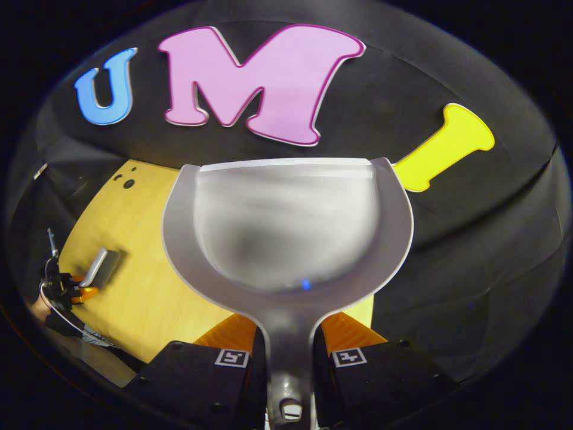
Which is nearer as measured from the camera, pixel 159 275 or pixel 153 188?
pixel 159 275

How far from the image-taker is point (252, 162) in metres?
0.180

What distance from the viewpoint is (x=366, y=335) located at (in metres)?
0.079

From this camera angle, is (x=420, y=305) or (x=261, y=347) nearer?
(x=261, y=347)

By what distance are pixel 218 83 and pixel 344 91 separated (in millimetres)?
226

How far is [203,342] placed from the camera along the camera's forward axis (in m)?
0.074

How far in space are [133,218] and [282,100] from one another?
21.65 inches

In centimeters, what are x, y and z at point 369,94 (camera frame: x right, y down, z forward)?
(13.4, -22.3, 23.0)

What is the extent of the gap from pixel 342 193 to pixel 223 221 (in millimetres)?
117

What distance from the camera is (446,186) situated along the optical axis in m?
0.345

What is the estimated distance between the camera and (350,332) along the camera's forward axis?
85 mm

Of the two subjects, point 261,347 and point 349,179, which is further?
point 349,179

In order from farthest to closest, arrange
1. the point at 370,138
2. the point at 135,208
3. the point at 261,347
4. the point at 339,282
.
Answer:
1. the point at 135,208
2. the point at 370,138
3. the point at 339,282
4. the point at 261,347

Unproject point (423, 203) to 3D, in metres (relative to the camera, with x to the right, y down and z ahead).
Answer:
(0.380, -0.038, 0.431)

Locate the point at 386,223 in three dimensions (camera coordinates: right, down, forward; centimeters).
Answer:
(8.6, 0.8, 14.9)

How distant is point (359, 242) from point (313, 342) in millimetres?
104

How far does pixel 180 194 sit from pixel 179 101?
1.072 feet

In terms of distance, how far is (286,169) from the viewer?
177 millimetres

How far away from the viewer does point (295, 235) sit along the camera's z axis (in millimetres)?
167

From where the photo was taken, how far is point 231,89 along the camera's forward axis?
26.8cm

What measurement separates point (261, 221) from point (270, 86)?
26.9 cm

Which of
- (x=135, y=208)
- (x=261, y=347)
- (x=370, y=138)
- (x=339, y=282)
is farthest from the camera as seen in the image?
(x=135, y=208)

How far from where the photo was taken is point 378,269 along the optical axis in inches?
4.88
